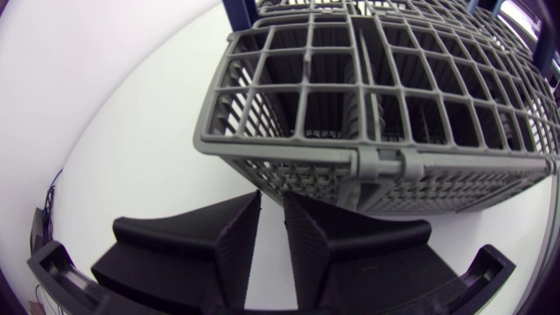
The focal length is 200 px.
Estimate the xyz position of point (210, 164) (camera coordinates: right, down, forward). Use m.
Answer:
(-0.065, 0.023, 0.203)

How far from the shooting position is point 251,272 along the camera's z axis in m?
0.141

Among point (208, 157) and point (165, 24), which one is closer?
point (208, 157)

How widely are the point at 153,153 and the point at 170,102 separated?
88 mm

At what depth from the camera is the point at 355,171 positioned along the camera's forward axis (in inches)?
2.56

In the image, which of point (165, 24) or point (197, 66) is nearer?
point (197, 66)

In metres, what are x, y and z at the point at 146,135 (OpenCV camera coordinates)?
(-0.191, -0.012, 0.260)

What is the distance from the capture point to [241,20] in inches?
4.32

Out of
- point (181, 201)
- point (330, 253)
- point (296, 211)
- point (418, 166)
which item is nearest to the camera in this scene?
point (330, 253)

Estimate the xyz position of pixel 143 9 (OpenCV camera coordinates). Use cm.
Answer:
(-32.9, -34.4, 34.3)

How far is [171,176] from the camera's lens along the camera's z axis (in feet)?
0.689

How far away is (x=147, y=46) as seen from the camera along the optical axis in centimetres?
41.7

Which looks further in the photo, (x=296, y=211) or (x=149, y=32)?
(x=149, y=32)

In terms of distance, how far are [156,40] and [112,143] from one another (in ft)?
1.032

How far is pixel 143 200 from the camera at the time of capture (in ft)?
0.671

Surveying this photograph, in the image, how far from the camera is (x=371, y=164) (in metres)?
0.063

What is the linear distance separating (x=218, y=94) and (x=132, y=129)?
283mm

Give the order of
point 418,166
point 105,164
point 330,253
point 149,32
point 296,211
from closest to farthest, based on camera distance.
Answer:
1. point 330,253
2. point 418,166
3. point 296,211
4. point 105,164
5. point 149,32

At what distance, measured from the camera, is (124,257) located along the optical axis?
3.3 centimetres

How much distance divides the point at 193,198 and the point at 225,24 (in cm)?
36.1

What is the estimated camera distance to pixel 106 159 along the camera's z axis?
0.888ft

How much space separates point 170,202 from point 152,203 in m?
0.031

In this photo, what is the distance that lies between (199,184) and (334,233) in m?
0.176
